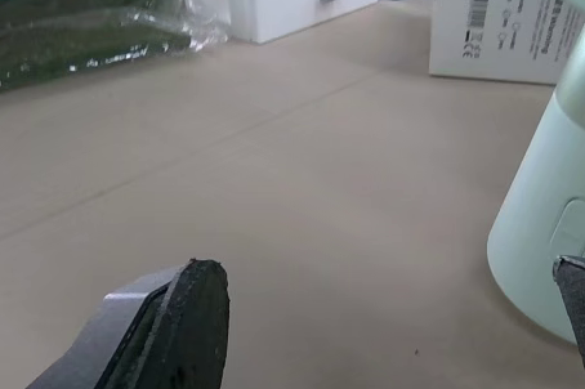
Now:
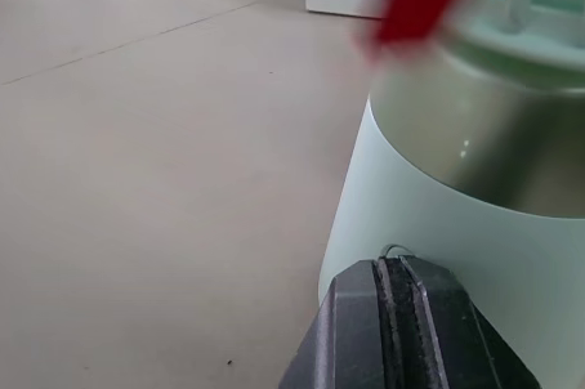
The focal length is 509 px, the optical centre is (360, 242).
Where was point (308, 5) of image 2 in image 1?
[431, 69]
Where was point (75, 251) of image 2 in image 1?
[294, 268]
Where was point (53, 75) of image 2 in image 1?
[245, 135]
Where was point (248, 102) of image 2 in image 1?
[395, 154]
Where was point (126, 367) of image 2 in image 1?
[348, 347]
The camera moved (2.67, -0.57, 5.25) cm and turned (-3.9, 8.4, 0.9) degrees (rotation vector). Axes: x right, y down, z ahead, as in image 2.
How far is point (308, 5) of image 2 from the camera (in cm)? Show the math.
In image 1: (431, 69)
Lens distortion: small
With the camera's turn undone = (431, 69) rotated by (3.9, -8.4, -0.9) degrees = (354, 31)
Shift in x = 354 - 308 = 46 px
Pixels from centre = 354 - 360 = -6 px
Depth = (focal length · move right - pixels from centre · move ahead) / shift = (509 · 2.67 - (-6) · 5.25) / 46 = (1359.03 - (-31.5)) / 46 = 1390.53 / 46 = 30.2 cm
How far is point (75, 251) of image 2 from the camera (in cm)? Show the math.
In image 1: (294, 268)
Lens distortion: small
With the camera's turn undone = (294, 268) rotated by (3.9, -8.4, -0.9) degrees = (216, 235)
Shift in x = 216 - 75 = 141 px
Pixels from centre = 216 - 360 = -144 px
Depth = (focal length · move right - pixels from centre · move ahead) / shift = (509 · 2.67 - (-144) · 5.25) / 141 = (1359.03 - (-756)) / 141 = 2115.03 / 141 = 15.0 cm
